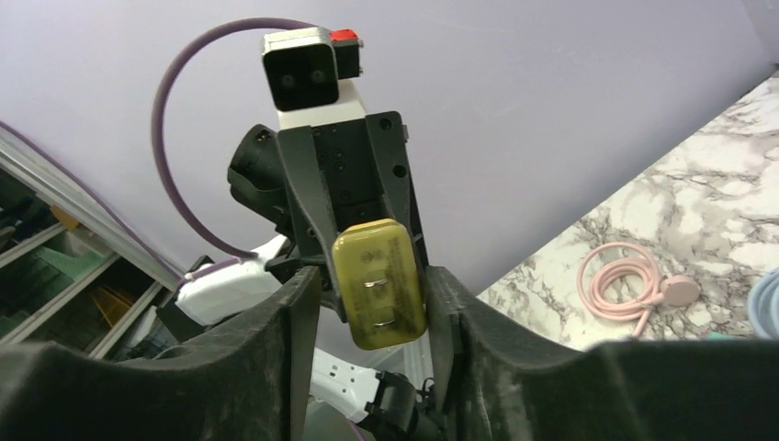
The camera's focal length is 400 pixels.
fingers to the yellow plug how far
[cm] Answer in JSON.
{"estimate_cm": 1.4}
